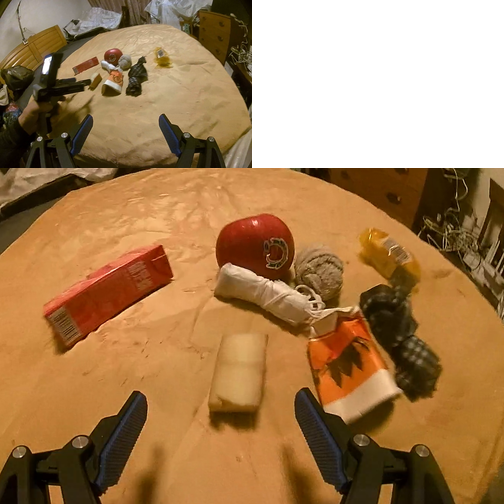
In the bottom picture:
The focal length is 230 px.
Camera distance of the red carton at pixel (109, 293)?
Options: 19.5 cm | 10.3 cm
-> 19.5 cm
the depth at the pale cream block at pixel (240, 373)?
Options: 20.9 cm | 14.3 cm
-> 14.3 cm
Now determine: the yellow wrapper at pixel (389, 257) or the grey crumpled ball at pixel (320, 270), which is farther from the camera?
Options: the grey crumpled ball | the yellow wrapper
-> the yellow wrapper
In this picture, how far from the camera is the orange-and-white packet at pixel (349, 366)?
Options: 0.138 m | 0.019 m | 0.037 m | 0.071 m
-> 0.138 m
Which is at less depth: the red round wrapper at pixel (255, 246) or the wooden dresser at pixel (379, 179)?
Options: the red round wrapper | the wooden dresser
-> the red round wrapper
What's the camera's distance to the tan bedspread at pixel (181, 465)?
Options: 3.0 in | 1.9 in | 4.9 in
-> 4.9 in
